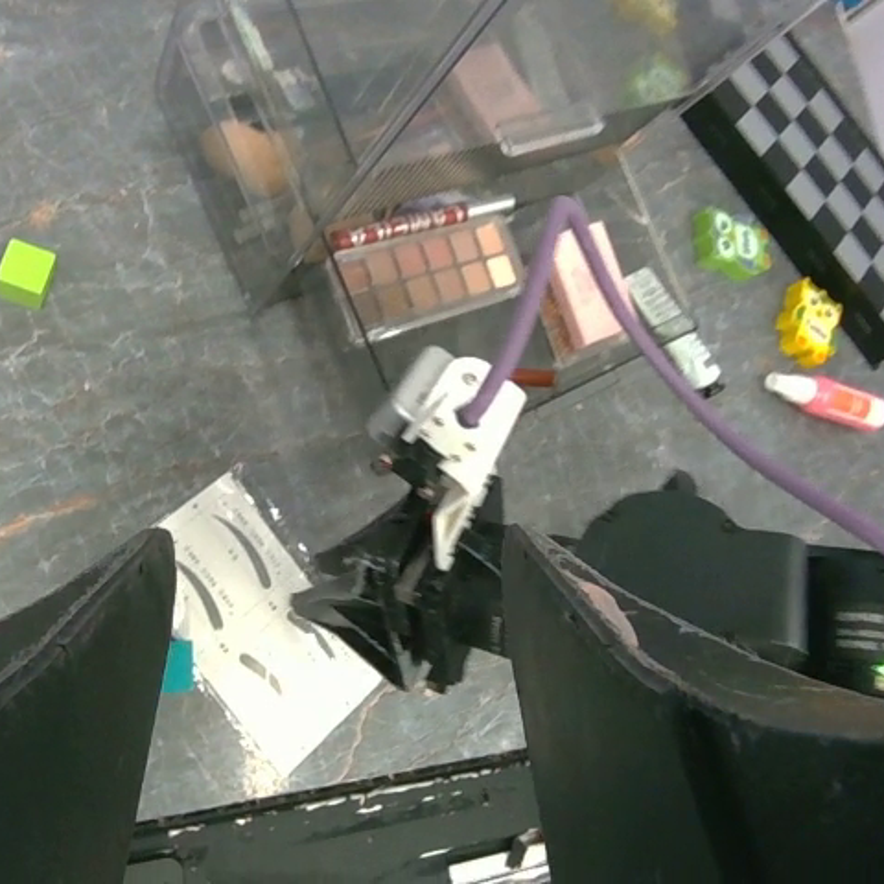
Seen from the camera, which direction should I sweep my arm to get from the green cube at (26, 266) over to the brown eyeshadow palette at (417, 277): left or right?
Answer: Right
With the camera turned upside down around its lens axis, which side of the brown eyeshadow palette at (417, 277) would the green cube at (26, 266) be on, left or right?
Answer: Right
